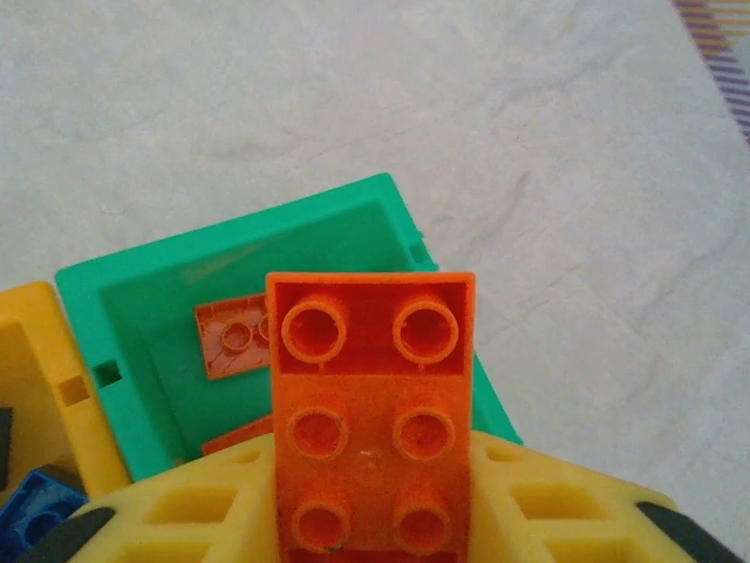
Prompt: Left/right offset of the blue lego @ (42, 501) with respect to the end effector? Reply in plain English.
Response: Maybe 0.120 meters left.

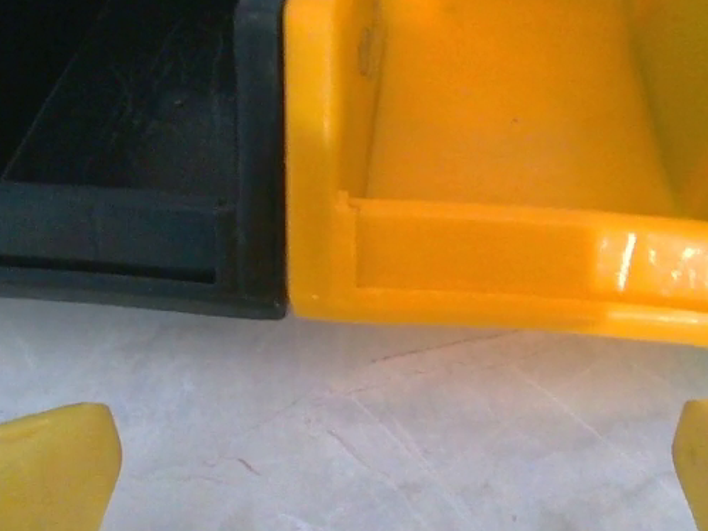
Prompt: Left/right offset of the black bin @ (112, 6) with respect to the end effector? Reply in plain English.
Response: Maybe 0.121 meters left.

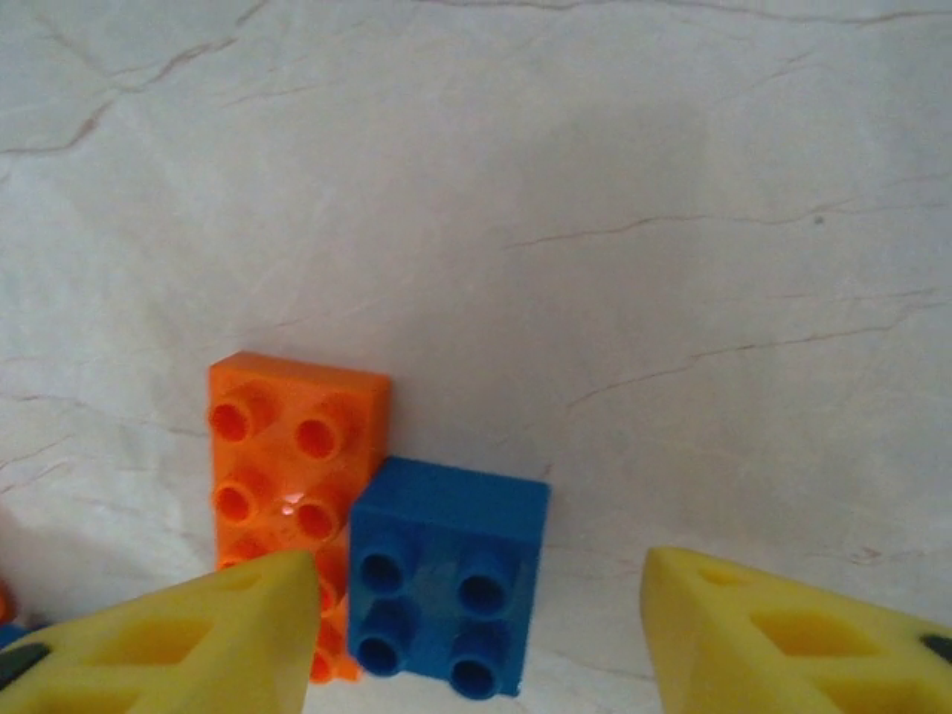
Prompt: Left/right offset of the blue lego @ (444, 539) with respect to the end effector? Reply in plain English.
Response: Maybe 0.006 meters left.

